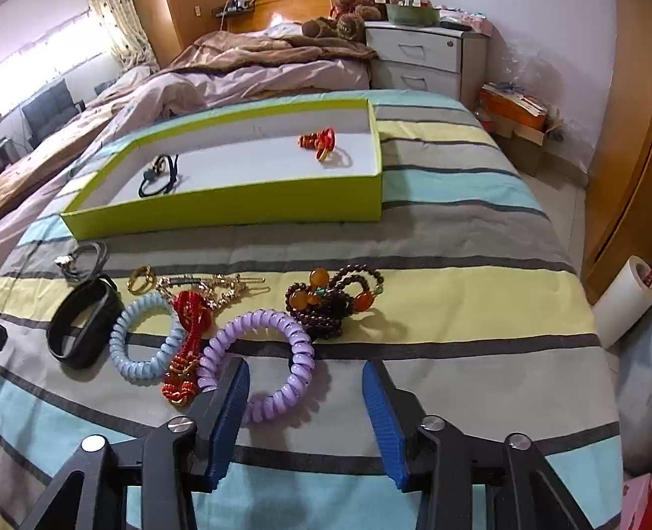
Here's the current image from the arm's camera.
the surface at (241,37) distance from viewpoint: 146 centimeters
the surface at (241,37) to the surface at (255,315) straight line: 203 centimeters
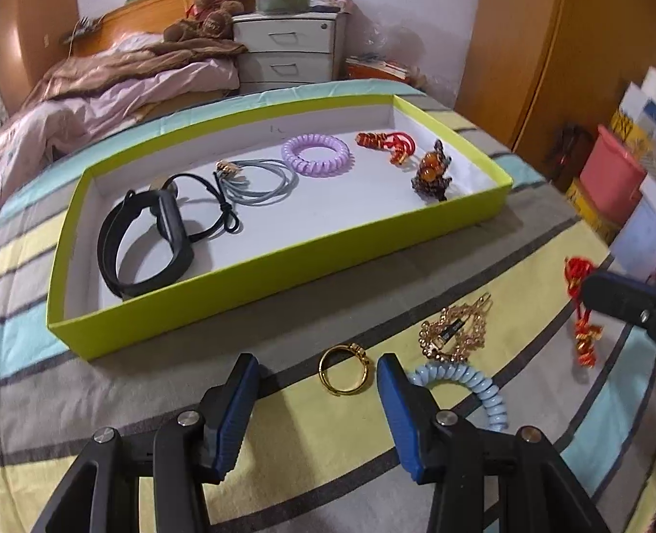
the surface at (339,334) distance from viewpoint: 13 centimeters
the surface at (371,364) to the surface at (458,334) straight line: 5 centimeters
